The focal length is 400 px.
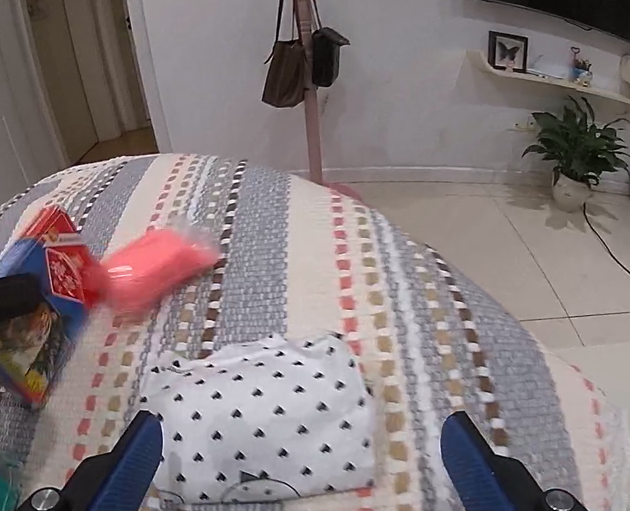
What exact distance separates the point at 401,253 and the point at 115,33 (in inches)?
130.49

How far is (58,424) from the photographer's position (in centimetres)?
14.8

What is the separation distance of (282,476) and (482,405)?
0.278 ft

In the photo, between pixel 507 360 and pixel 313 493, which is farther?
pixel 507 360

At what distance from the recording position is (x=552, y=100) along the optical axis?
5.082 ft

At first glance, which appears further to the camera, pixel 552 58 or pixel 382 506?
pixel 552 58

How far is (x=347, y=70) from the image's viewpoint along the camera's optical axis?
1.540 m

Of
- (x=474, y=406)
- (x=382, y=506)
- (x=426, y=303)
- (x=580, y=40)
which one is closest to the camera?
(x=382, y=506)

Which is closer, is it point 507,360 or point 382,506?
point 382,506

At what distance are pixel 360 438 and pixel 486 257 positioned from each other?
1.393 metres

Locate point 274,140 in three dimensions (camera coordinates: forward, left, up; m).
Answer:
(1.725, 0.176, 0.512)

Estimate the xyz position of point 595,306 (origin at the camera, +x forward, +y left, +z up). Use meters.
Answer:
(1.159, -0.990, -0.140)

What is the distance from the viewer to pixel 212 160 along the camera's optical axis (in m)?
0.320

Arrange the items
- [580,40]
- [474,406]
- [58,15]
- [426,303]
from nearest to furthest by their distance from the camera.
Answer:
[474,406] < [426,303] < [580,40] < [58,15]

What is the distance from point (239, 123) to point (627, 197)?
6.944ft

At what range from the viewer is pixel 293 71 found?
124.2 cm

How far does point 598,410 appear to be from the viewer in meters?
0.150

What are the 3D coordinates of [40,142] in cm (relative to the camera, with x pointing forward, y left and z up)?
(182.1, 152.3, 70.2)

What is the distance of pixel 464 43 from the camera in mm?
1443

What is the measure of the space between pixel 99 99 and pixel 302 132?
2076 mm

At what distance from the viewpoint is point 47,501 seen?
58 mm

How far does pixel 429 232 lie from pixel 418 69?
698 mm

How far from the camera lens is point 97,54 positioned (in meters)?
2.509
